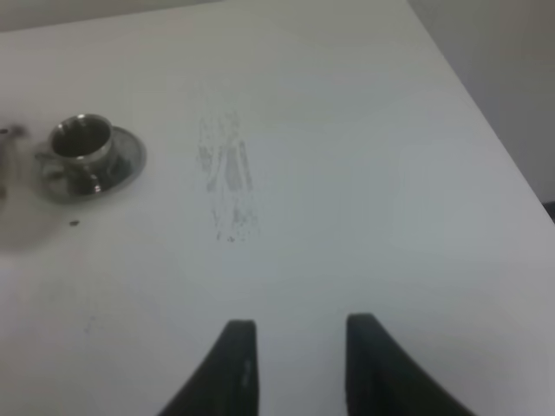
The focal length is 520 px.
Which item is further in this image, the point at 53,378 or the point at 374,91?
the point at 374,91

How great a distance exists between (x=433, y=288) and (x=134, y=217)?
252 mm

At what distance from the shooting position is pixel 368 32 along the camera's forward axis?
2.040 ft

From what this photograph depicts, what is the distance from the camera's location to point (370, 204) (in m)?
0.45

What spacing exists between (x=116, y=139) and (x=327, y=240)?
0.712ft

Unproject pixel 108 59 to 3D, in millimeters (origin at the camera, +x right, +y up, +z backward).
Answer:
(-192, 175, -605)

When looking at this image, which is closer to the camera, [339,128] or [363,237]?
[363,237]

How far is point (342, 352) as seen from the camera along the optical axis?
0.37 metres

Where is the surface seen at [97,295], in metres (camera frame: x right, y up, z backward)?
(-0.136, -0.064, -0.401)

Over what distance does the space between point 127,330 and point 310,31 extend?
41.6 centimetres

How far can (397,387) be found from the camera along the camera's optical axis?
0.09 meters

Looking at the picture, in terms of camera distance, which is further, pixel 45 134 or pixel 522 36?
pixel 522 36

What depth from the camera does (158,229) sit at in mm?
441

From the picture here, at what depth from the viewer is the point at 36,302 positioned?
0.40 m

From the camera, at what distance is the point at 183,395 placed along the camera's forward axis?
0.09 m

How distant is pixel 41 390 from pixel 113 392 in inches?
1.93

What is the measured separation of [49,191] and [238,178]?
169 millimetres

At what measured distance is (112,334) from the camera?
379 millimetres

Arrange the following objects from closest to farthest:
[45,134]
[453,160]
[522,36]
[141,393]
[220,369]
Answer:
1. [220,369]
2. [141,393]
3. [453,160]
4. [45,134]
5. [522,36]

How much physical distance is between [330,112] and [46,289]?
0.31 meters

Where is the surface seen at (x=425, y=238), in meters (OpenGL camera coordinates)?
(0.121, -0.022, -0.427)

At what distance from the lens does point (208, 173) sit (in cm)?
48.2

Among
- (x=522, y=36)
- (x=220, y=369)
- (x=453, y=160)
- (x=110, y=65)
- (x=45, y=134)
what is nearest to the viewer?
(x=220, y=369)
